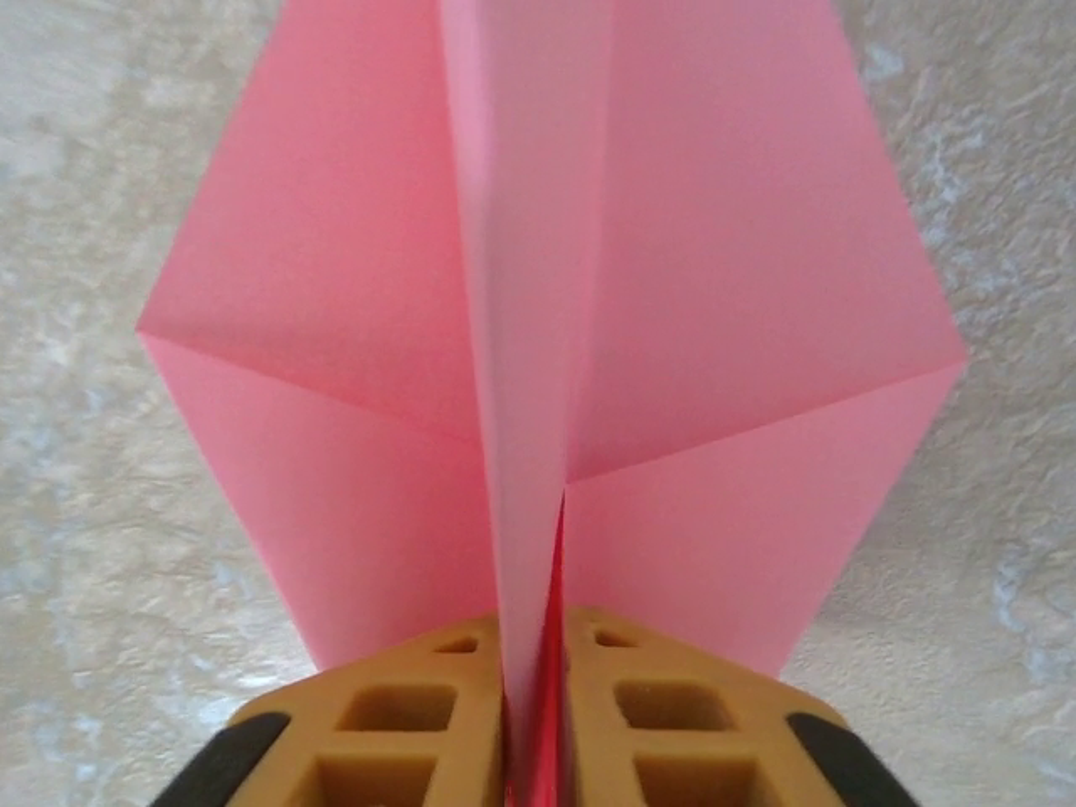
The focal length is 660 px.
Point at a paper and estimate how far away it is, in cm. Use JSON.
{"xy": [516, 261], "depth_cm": 8.1}
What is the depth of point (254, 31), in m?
0.108
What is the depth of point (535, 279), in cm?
8.1
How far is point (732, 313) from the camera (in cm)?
8.0
